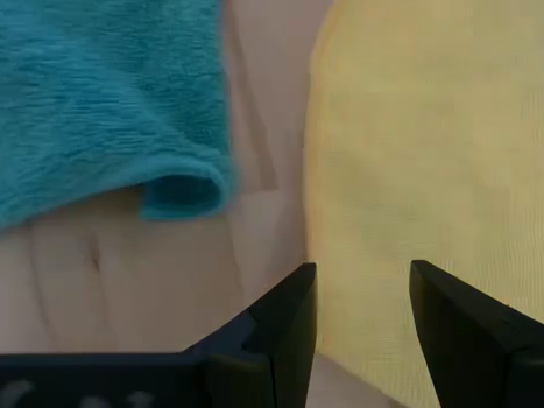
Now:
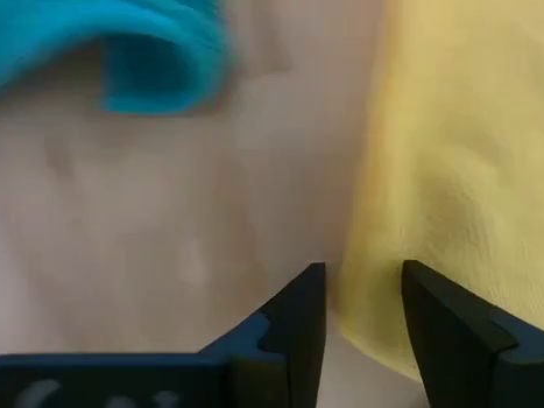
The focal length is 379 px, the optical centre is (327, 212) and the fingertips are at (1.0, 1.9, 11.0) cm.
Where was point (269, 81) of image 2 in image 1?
[263, 194]
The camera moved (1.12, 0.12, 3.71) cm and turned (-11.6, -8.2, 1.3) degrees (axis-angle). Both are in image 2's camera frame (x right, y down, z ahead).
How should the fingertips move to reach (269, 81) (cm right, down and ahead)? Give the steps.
In image 1: (263, 194)
Lens distortion: small
Without the rotation = (263, 194) rotated by (11.6, 8.2, -1.3) degrees = (316, 117)
Disparity in x = 316 - 269 = 47 px
Pixels from centre = 316 - 327 = -11 px
Depth = (focal length * move right - pixels from centre * move ahead) / disparity = (379 * 1.12 - (-11) * 3.71) / 47 = (424.48 - (-40.81)) / 47 = 465.29 / 47 = 9.9 cm
Right of the camera = (x - centre x) * depth / focal length = (269 - 327) * 9.9 / 379 = -1.5 cm
Down from the camera = (y - centre y) * depth / focal length = (81 - 212) * 9.9 / 379 = -3.4 cm
Offset = (right, down, depth) - fingertips = (-1.5, -3.4, 9.9) - (1.0, 1.9, 11.0) = (-2.5, -5.3, -1.1) cm
Between the fingers? no
